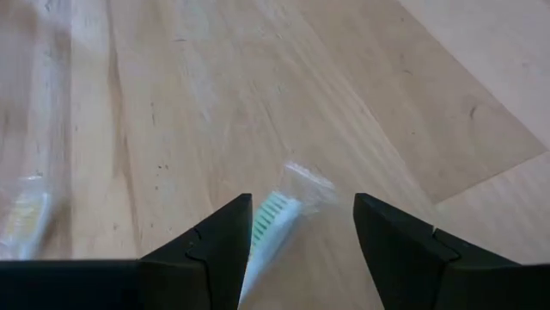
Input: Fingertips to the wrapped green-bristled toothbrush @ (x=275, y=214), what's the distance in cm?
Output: 1.9 cm.
